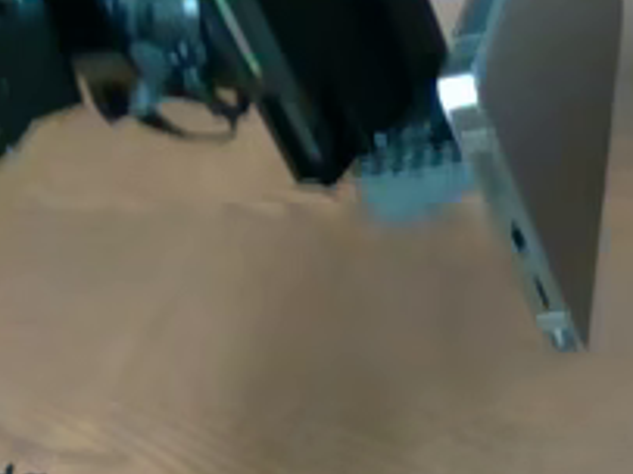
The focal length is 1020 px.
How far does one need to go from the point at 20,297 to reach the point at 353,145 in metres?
0.606

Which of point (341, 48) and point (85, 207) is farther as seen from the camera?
point (85, 207)

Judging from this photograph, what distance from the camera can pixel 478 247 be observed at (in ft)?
1.774

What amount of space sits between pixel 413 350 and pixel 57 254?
436 millimetres

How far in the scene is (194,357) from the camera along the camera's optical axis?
2.170ft

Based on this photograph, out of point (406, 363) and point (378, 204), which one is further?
point (406, 363)

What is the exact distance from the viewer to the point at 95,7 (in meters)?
0.343

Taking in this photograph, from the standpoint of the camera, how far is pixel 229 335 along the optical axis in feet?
2.136

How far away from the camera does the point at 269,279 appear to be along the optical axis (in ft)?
2.159

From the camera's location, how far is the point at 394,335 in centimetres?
54.7

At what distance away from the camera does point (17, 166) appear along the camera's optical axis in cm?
105.9

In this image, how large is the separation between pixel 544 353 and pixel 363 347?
12.1 centimetres

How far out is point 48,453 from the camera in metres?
0.711

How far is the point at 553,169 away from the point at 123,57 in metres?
0.171

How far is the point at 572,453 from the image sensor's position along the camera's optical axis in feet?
1.410

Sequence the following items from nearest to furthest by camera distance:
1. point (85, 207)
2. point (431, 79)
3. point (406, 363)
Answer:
point (431, 79), point (406, 363), point (85, 207)

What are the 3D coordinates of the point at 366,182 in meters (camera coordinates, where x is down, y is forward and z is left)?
(-0.017, 0.320, -0.017)

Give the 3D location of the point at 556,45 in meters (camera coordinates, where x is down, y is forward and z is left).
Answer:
(-0.048, 0.244, -0.060)

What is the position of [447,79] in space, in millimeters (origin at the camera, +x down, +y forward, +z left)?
(-31, 194, -26)

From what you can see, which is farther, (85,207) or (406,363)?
(85,207)

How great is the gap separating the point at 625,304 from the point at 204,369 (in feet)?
0.948

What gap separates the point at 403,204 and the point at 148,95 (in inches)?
3.84

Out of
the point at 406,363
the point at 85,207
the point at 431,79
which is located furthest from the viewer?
the point at 85,207
